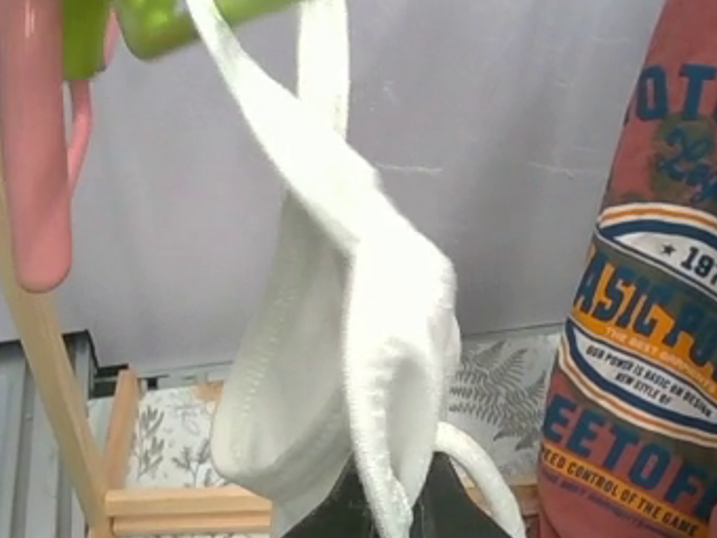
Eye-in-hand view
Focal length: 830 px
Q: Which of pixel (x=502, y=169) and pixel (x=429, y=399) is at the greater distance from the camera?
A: pixel (x=502, y=169)
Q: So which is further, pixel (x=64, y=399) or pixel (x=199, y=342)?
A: pixel (x=199, y=342)
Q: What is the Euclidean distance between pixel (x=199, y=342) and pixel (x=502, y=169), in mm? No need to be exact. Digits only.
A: 298
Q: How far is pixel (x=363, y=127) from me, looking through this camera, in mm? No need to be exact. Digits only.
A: 641
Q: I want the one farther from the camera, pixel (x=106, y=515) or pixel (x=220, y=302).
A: pixel (x=220, y=302)
